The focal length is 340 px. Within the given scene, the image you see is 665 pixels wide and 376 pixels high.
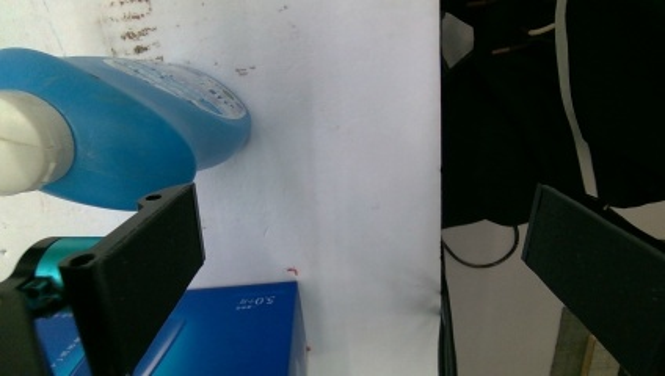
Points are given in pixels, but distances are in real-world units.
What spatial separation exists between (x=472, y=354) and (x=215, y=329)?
1.244 meters

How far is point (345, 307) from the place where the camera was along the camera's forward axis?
1.139ft

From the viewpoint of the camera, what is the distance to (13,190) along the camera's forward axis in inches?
4.05

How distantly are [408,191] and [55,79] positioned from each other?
0.261 m

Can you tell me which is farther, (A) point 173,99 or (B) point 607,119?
(B) point 607,119

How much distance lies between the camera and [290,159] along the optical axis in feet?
0.987

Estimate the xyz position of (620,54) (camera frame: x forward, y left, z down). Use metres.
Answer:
(0.320, -0.272, -0.127)

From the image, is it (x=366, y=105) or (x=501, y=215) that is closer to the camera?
(x=366, y=105)

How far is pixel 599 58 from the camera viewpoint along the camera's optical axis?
0.332m

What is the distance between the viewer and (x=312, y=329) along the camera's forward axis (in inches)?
13.93

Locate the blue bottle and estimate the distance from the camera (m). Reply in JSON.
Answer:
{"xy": [124, 133], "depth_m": 0.127}

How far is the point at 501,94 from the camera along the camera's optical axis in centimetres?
39.8

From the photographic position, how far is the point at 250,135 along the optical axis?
294mm

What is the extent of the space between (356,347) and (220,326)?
6.08 inches

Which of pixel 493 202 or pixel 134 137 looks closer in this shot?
pixel 134 137

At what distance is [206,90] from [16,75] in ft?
0.393

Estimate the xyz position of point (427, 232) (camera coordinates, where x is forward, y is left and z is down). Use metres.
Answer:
(0.327, -0.091, 0.043)

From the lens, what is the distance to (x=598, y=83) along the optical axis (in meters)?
0.340
